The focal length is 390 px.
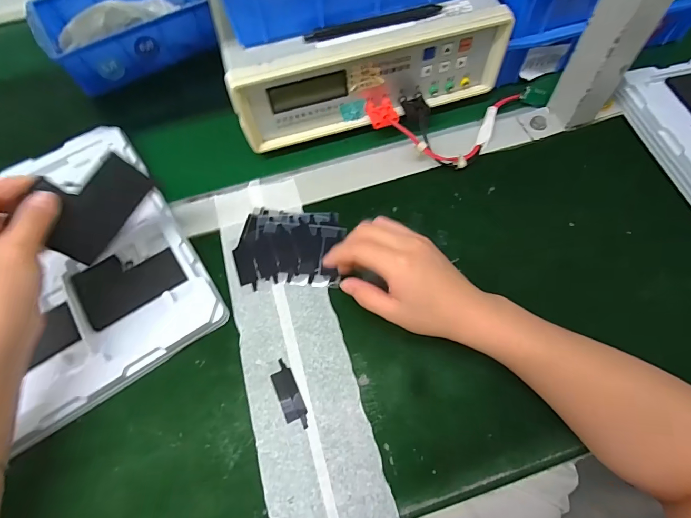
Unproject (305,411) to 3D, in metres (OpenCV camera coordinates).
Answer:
(-0.033, 0.127, 0.318)

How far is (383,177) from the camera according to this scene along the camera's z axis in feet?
1.405

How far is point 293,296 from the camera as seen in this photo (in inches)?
14.45

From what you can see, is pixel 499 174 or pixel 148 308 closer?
pixel 148 308

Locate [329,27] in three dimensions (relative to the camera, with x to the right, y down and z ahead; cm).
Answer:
(-1.5, -22.3, 38.1)

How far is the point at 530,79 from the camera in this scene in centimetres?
47.0

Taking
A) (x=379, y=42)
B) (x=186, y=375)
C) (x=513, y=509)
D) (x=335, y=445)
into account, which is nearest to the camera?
(x=335, y=445)

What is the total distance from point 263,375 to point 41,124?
447 mm

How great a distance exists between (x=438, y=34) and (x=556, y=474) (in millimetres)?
533

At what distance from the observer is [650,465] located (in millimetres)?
239

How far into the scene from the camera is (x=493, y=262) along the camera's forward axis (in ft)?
1.198

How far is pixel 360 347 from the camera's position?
340mm

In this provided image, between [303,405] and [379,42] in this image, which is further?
[379,42]

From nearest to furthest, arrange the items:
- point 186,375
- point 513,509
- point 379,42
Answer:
point 186,375 < point 379,42 < point 513,509

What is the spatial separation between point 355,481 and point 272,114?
1.146 feet

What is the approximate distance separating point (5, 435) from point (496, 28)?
1.754 ft

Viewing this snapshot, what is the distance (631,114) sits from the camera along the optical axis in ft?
1.399

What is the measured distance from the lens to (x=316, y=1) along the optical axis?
359 millimetres

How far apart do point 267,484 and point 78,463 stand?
0.514ft

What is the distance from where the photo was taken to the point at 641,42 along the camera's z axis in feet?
1.155

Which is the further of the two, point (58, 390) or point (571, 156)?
point (571, 156)

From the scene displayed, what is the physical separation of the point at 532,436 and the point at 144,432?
314 millimetres

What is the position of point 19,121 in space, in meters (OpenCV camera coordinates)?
(-0.408, -0.171, 0.505)
